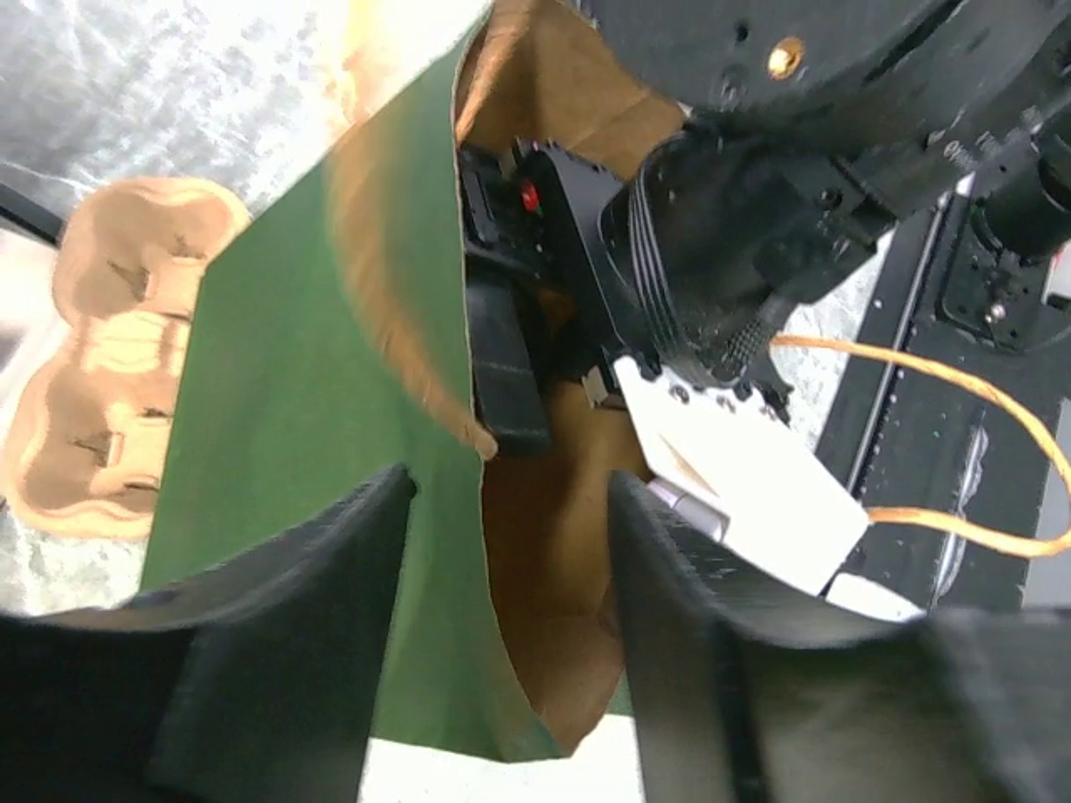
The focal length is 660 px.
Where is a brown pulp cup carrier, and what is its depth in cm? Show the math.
Location: (84, 455)
Edge pixels: (58, 533), (171, 180)
Apparent size = sqrt((171 - 58)^2 + (533 - 180)^2) = 371 px
True size ≈ 20.8 cm
Distance from the camera = focal length * true size / apparent size = 660 * 20.8 / 371 = 37.0 cm
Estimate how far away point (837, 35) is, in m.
0.081
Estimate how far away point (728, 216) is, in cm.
15.7
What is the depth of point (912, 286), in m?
0.490
